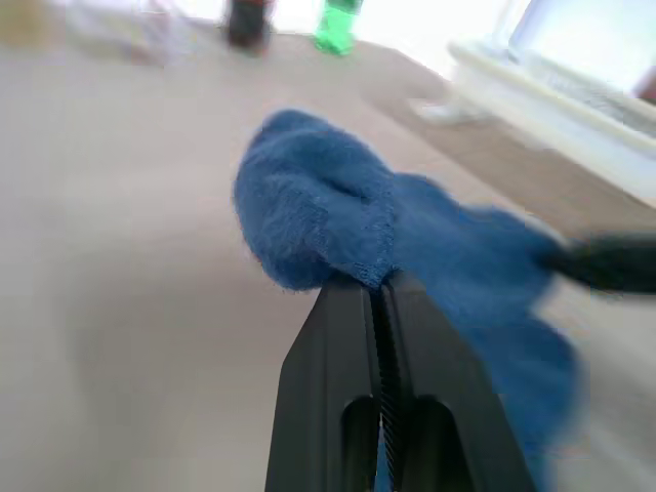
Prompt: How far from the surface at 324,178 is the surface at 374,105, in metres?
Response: 0.455 metres.

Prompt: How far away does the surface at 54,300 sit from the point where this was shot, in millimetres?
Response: 174 millimetres.

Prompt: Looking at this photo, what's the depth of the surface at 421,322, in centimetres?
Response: 7.2 centimetres.

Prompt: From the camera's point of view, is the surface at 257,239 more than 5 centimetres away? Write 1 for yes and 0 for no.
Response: 1

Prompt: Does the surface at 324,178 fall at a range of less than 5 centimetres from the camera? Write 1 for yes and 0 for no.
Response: 0

